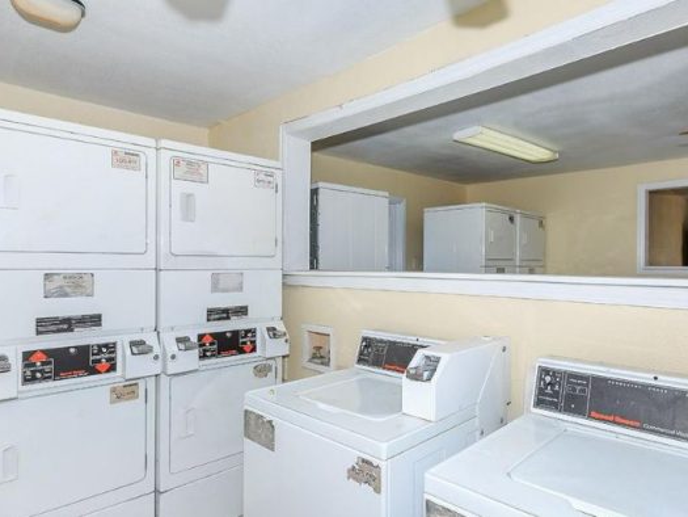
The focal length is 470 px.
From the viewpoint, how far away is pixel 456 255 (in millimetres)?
4647

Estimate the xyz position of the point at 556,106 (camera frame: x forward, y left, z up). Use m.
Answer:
(3.06, -1.40, 1.00)

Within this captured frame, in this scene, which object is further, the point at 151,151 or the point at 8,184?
the point at 151,151

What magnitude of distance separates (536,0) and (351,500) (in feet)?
5.99

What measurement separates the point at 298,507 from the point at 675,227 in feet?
21.9

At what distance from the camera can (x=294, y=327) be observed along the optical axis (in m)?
2.87

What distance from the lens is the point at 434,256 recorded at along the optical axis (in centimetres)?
486

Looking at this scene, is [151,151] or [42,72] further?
[42,72]

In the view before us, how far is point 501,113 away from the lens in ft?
10.7

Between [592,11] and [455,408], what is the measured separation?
1.40m

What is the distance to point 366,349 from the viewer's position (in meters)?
2.17

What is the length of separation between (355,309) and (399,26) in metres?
1.37

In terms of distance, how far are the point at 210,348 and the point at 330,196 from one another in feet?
4.61

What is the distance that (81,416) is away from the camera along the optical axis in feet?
6.53

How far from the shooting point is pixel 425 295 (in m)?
2.16

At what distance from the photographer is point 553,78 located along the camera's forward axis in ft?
8.58

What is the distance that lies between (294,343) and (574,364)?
171cm

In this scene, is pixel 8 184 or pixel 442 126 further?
pixel 442 126

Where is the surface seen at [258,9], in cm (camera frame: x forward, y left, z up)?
(199, 36, 105)

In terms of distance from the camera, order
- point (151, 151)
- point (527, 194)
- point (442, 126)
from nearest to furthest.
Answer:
point (151, 151) < point (442, 126) < point (527, 194)

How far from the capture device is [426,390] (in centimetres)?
149

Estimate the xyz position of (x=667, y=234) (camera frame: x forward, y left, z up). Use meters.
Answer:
(5.86, -4.09, 0.31)

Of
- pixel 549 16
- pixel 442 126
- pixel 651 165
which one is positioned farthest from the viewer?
pixel 651 165
